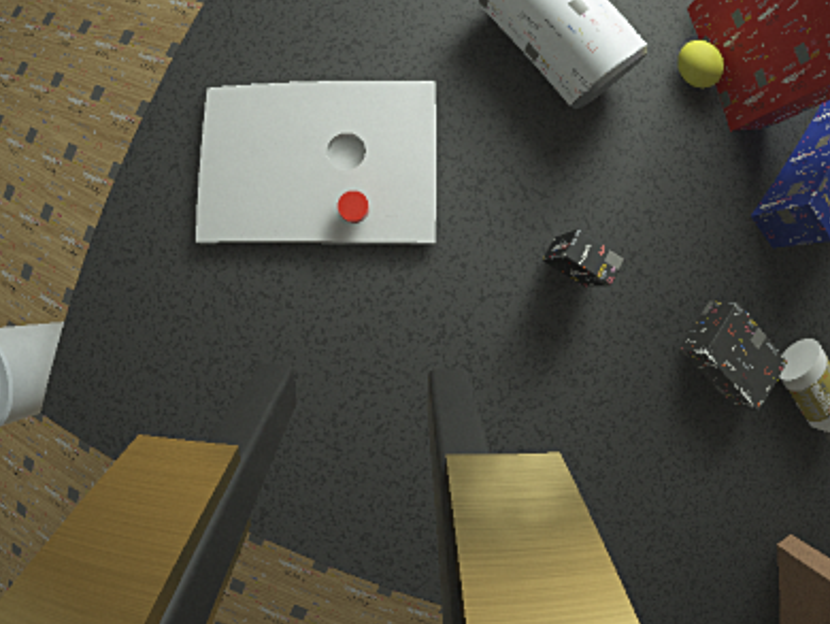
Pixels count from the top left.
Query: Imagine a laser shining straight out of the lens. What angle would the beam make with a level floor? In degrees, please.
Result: 87 deg.
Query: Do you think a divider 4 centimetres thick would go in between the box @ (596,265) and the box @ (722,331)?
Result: Yes.
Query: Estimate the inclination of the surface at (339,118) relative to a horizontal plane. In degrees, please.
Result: 0 deg.
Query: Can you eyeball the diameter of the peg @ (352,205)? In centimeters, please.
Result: 2 centimetres.
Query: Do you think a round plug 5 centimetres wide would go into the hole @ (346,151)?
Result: No.
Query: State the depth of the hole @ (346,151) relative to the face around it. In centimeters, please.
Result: 1 centimetre.
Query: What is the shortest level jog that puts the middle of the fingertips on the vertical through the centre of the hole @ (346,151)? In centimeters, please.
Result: 13 centimetres.
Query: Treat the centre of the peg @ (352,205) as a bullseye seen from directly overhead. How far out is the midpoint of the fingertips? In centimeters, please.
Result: 8 centimetres.
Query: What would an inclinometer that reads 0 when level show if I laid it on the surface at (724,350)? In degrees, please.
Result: 1 deg.
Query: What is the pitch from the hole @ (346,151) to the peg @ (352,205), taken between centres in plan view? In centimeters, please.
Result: 4 centimetres.
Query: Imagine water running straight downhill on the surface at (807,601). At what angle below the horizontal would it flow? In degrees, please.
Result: 90 deg.
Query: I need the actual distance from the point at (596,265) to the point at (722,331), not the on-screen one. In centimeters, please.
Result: 12 centimetres.
